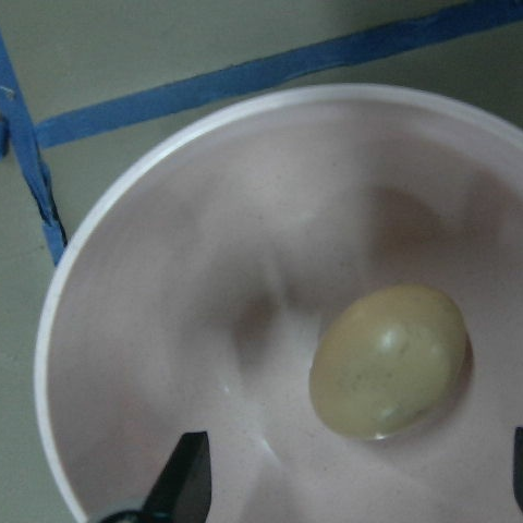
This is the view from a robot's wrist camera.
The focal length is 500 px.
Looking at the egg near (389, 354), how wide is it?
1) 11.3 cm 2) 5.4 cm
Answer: 2) 5.4 cm
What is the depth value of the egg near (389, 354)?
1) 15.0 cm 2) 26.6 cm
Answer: 1) 15.0 cm
